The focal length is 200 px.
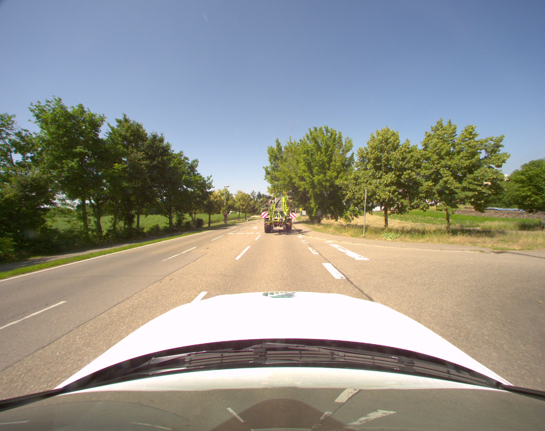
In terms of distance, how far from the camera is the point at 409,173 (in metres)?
15.1

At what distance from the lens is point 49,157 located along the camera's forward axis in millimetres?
12396

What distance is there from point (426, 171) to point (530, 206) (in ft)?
39.1

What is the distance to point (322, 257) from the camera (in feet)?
22.5

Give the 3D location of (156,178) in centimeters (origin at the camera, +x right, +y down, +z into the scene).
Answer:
(-1123, -326, 1906)

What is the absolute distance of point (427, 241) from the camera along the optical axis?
11257mm

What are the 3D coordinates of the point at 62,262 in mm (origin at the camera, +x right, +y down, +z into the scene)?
(-7371, 1650, 7032)

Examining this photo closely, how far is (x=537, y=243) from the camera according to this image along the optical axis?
1025 cm

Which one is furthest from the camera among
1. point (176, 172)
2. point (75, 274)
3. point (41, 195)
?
point (176, 172)

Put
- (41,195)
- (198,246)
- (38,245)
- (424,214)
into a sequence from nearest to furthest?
1. (198,246)
2. (38,245)
3. (41,195)
4. (424,214)

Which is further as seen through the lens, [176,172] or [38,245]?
[176,172]

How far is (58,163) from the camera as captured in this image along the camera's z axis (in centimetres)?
1248

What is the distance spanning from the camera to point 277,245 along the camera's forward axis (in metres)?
10.0

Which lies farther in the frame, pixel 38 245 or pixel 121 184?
pixel 121 184

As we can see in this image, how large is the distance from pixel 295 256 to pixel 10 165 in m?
17.5

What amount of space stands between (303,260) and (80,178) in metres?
17.7

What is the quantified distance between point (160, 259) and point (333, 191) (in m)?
23.0

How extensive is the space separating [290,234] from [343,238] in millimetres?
4239

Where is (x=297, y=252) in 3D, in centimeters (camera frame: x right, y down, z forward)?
(82, 149, 800)

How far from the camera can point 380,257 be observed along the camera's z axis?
277 inches

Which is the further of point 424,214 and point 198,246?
point 424,214

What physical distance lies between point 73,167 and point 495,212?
65.7 m

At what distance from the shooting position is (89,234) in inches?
587
